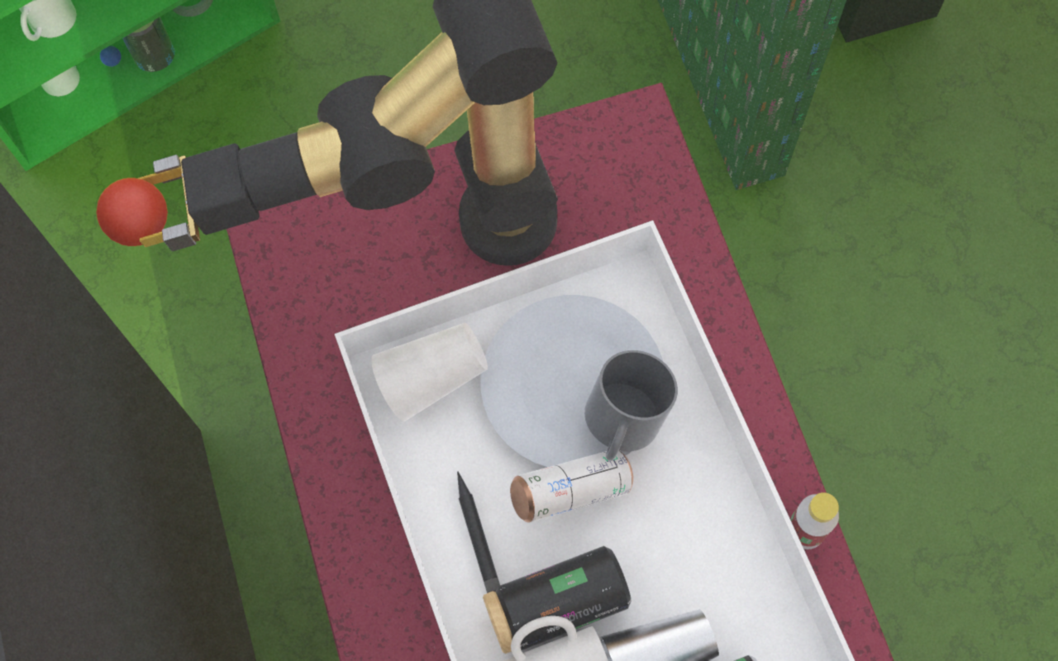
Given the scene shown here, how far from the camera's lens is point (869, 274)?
2582 mm

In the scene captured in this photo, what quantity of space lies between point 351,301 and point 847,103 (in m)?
1.36

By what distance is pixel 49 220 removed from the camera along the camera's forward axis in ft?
8.67

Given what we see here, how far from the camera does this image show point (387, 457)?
1.64 metres

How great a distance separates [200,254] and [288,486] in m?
0.49

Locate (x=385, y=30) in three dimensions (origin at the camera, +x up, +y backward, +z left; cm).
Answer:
(59.8, -278.2, 28.6)

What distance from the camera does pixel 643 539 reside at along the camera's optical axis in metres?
1.60

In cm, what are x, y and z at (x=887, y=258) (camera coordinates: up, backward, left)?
(13.4, -259.4, -66.5)

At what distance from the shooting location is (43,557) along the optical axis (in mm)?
1315

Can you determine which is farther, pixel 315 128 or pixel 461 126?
pixel 461 126

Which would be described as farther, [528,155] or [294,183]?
[528,155]

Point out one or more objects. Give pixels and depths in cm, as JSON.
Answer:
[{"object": "jar", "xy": [560, 595], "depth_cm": 150.9}, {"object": "bottle", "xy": [815, 519], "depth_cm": 150.5}]

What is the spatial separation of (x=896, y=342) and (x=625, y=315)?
1.01m

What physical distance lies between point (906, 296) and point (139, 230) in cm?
159.5

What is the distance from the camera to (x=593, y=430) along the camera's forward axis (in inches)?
62.94

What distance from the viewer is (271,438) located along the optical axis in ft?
8.15

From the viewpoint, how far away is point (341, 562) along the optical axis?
1603mm

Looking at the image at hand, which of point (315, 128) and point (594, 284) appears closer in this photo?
point (315, 128)
